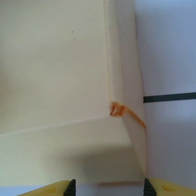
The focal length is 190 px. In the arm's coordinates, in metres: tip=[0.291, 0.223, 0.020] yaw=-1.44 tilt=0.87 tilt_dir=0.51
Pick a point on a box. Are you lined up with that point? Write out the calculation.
Box: at (47, 86)
Going straight down, the gripper lands at: (118, 189)
Gap right in the picture ≈ -0.018 m
Gap up in the picture ≈ 0.045 m
Picture right, in the arm's axes = (cos(yaw), sin(yaw)) = (cos(-1.44), sin(-1.44)) = (0.130, -0.991)
Picture up, in the arm's axes = (-sin(yaw), cos(yaw)) = (0.991, 0.130)
Move = gap right × picture right + gap up × picture up = -0.018 × (0.130, -0.991) + 0.045 × (0.991, 0.130) = (0.042, 0.024) m
Goal = tip + move = (0.291, 0.223) + (0.042, 0.024) = (0.333, 0.247) m
Length of the move = √(0.042² + 0.024²) = 0.048 m
Lined up (within 0.02 m)? 0.048 ≥ 0.02, so no
